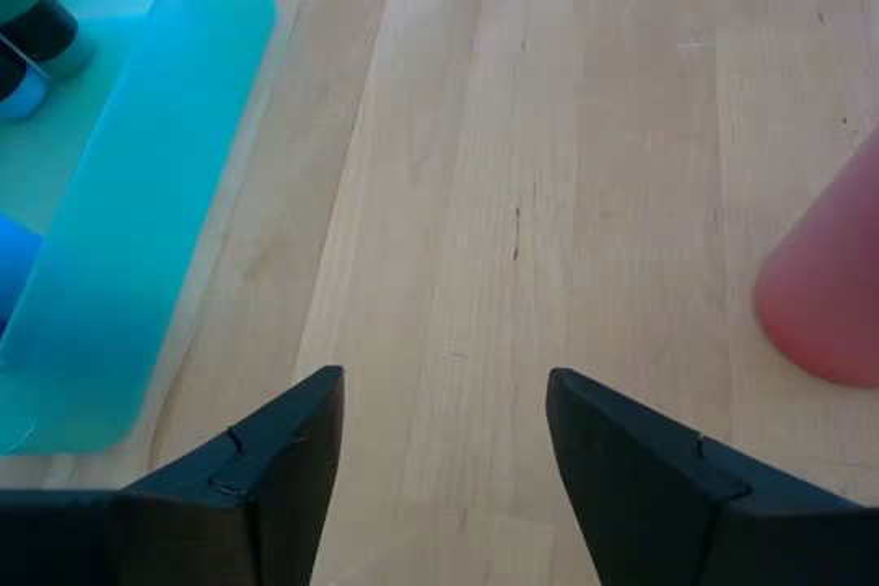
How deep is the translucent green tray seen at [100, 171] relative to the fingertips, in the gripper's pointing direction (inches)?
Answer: Looks like 2.9 inches.
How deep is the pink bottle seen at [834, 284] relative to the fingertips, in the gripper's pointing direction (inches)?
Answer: Looks like 0.8 inches.
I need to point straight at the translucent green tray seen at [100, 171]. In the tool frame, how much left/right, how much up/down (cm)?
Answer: The gripper should go 10.5 centimeters to the left and 3.6 centimeters up.
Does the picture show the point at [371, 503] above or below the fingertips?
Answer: The point at [371, 503] appears below the fingertips in the picture.
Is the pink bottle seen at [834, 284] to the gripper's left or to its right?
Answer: Confirmed: right.
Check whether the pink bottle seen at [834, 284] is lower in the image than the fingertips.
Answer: No.
